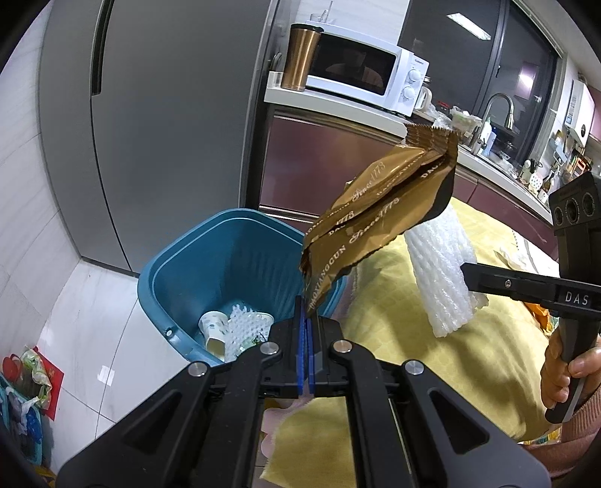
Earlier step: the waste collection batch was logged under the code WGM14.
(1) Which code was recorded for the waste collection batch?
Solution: WGM14
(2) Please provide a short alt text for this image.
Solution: A gripper holds a brown wrapper above an open bin in a kitchen.
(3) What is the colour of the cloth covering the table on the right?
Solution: Yellow
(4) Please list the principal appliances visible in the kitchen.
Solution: A refrigerator and a microwave oven
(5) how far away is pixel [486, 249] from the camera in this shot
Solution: 30.1 centimetres
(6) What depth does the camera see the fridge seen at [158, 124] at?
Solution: 42.3 centimetres
